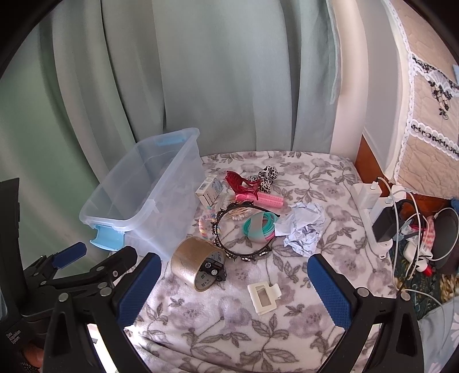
(1) To put the brown tape roll at column 194, row 266 where the pink roller at column 268, row 198 is, should it go right or left in the photo?
Solution: right
(2) So if the small black toy car at column 213, row 267 were to go to where the brown tape roll at column 194, row 266 is, what's that move in the camera's left/right, up/down and forward/back? Measure in inches.
Solution: left 0.9 inches, up 0.7 inches and back 1.6 inches
(3) From where the camera sits, is the small box at column 210, row 188 closer or farther than the small black toy car at column 213, row 267?
Solution: farther
(4) From the brown tape roll at column 194, row 266 to the white clip at column 262, row 293: what is the 3D move in camera-relative left/right, up/down and forward/back? Measure in inches.
Solution: right 4.2 inches, down 2.2 inches and forward 0.4 inches
(5) With respect to the pink roller at column 268, row 198, where is the brown tape roll at column 194, row 266 in depth from the camera: closer or farther?
Solution: closer
(6) Given the location of the small box at column 210, row 188, what camera-frame translation (left/right, up/down, forward/back) would bring the black studded headband at column 244, row 256 to it? Measure in inches.
Solution: left 2.9 inches, up 5.3 inches and forward 4.5 inches
(7) At a 3.1 inches opening, is the small box at column 210, row 188 too wide for the gripper fingers? Return a boolean.
Solution: false
